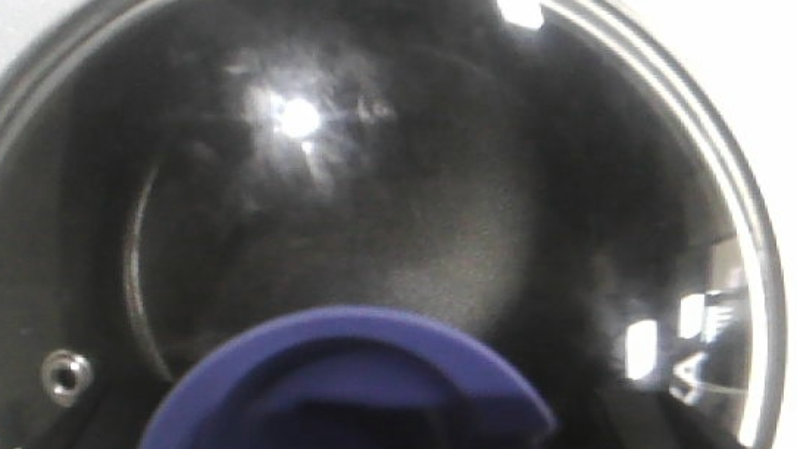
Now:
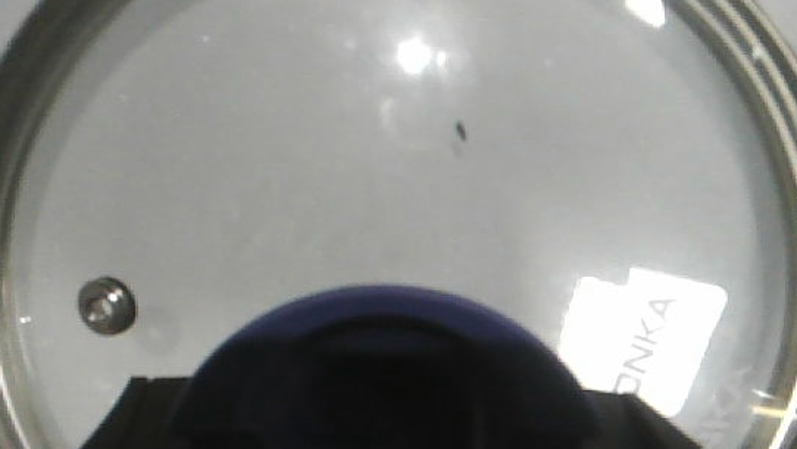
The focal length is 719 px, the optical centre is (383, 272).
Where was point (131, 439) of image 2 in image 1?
on the gripper
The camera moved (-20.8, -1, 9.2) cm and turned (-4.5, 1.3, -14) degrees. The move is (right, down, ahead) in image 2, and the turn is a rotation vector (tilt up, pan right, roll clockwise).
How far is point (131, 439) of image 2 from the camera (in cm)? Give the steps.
Match in image 1: it moves with the camera, so can't triangulate
Estimated depth ≈ 9.2 cm
